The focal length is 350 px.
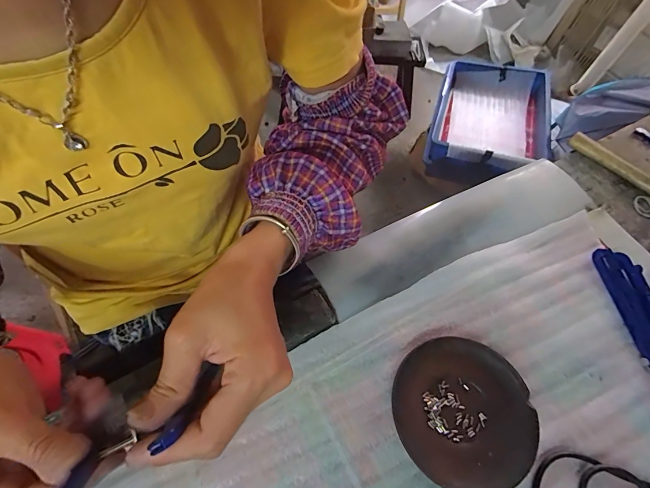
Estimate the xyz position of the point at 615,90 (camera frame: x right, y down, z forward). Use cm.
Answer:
(65.1, -34.4, 78.8)

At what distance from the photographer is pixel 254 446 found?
278 mm

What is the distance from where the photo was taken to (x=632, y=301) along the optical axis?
0.355m

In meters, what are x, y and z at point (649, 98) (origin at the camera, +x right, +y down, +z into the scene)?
(0.695, -0.312, 0.755)

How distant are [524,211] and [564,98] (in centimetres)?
128.7

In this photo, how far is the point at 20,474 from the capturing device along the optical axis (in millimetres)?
176

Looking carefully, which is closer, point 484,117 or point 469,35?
point 484,117

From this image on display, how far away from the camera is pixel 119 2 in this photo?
169 mm

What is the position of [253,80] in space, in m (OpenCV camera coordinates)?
(-0.051, -0.116, 0.248)

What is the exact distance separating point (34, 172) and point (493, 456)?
1.250 ft

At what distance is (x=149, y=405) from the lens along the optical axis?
0.611 feet

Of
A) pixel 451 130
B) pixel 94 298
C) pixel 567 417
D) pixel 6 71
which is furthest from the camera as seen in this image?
pixel 451 130

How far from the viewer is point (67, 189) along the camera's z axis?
0.751 feet

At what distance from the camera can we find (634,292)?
0.359 meters

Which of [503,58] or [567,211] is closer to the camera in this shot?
[567,211]

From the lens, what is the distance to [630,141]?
0.484 metres

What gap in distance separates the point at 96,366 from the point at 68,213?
330 millimetres

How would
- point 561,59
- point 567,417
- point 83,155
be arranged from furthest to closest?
point 561,59, point 567,417, point 83,155

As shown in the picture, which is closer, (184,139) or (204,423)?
(204,423)

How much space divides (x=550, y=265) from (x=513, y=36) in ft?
5.136

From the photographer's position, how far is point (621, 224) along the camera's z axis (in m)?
0.414

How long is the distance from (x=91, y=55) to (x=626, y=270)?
49.5 centimetres

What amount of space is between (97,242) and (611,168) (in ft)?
1.915
